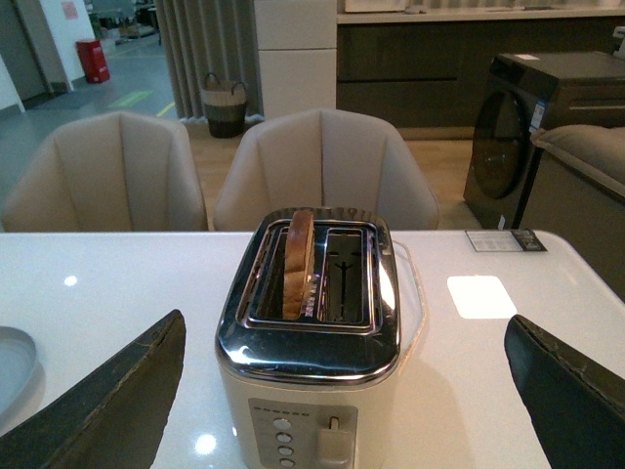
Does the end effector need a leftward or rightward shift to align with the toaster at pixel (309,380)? left
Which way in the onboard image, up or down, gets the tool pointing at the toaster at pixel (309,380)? down
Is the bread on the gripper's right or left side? left
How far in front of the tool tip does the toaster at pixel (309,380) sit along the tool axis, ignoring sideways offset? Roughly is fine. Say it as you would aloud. eleven centimetres
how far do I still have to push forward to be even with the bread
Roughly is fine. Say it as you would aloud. twenty-three centimetres
